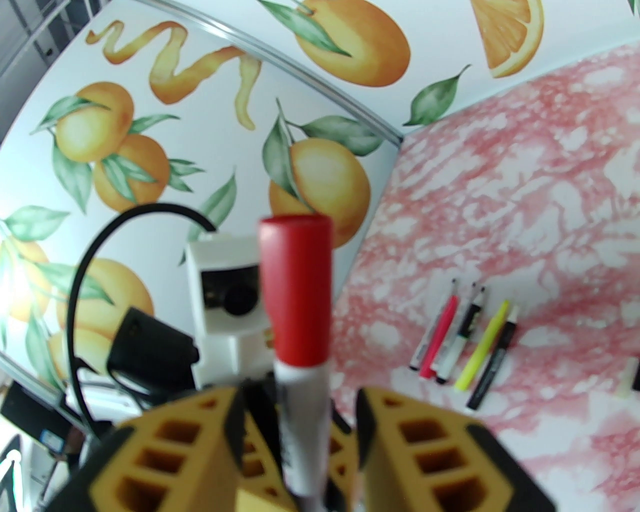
Applying a synthetic depth-of-field filter focused right near the lens, which would lose less detail, the red cap at pixel (296, 244) or the white pen at pixel (465, 331)?
the red cap
After a 90-degree clockwise rotation of the image, is the white pen at pixel (465, 331) positioned below or above the red cap at pixel (296, 244)?
below
At a constant speed, which of the white pen at pixel (465, 331) or the red cap at pixel (296, 244) would the camera reach sooner if heading straight for it?
the red cap
Suppose the red cap at pixel (296, 244) leans over sideways onto the white pen at pixel (465, 331). Which side of the red cap at pixel (296, 244) should be propped, right or left, camera's view?
right
If the two vertical halves of the frame changed places, would the black pen at pixel (498, 354) be found to the left of the centre line?
yes
